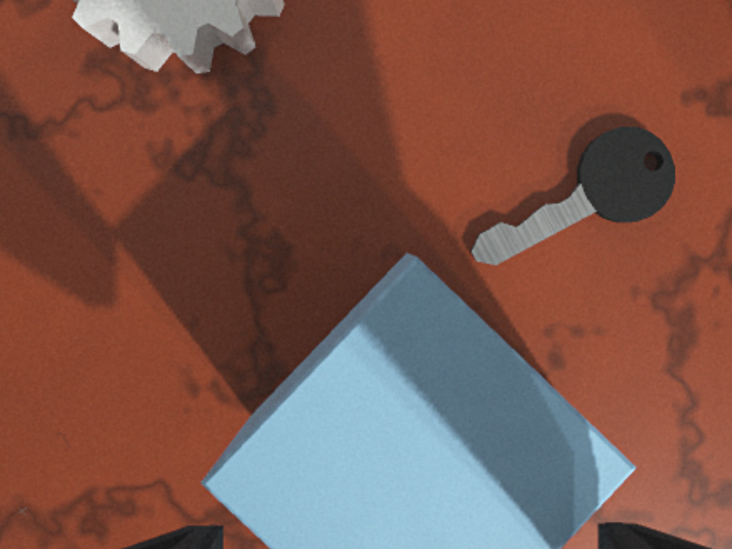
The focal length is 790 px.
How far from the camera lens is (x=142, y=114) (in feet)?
0.52

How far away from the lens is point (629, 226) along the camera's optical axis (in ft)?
0.51

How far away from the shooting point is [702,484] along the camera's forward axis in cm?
15.8

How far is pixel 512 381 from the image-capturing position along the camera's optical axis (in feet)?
0.37

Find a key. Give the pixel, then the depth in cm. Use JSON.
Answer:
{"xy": [597, 191], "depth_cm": 15.2}

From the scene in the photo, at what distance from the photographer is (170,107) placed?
0.16m

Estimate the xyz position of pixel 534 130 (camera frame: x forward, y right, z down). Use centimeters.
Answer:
(15.6, 3.4, -2.9)

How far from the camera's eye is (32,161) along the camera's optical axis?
158mm

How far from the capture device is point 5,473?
160 mm

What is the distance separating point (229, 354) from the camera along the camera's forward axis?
0.520 ft

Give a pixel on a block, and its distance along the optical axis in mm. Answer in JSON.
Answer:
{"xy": [416, 466], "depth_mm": 114}
